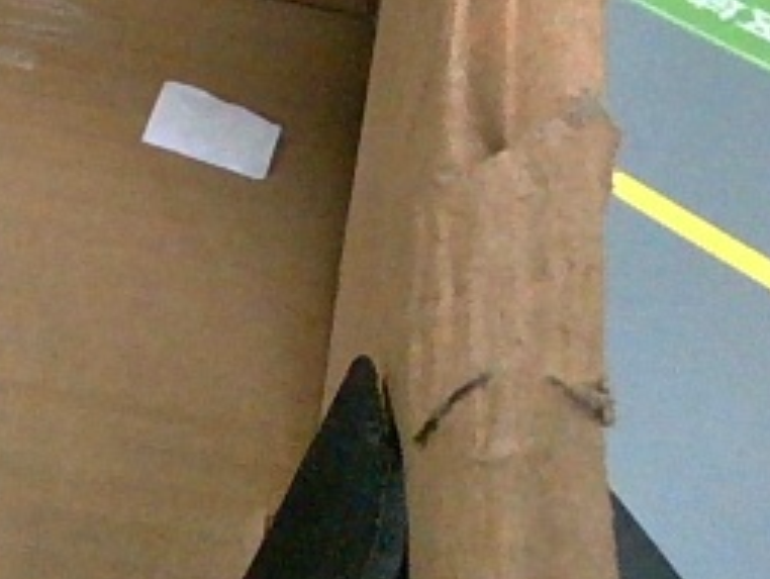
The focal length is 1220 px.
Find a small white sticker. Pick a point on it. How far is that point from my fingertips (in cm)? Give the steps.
Where the fingertips would meet: pixel (420, 392), depth ≈ 10.1 cm
Small white sticker: pixel (195, 125), depth ≈ 28.6 cm
Forward = object depth - fingertip depth = 28.6 - 10.1 = 18.5 cm
Right of the fingertips ≈ -3.6 cm
Down from the fingertips ≈ -2.1 cm
Distance = √(forward² + right² + down²) = √(18.5² + (-3.6)² + (-2.1)²) = 19.0 cm
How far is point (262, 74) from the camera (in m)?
0.294
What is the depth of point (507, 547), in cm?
6.5
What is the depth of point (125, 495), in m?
0.243
